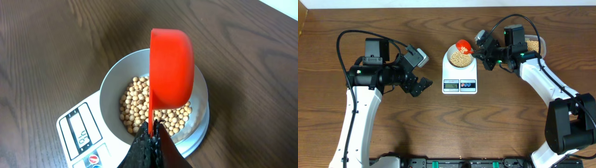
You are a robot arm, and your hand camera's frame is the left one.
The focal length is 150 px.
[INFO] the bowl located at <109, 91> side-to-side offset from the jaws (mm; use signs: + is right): -48
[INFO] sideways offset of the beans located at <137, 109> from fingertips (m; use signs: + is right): -0.013
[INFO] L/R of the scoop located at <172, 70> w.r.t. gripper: right
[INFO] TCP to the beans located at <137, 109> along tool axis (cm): 9.0
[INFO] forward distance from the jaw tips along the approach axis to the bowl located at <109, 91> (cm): 9.5
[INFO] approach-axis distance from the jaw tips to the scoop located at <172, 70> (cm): 1.9
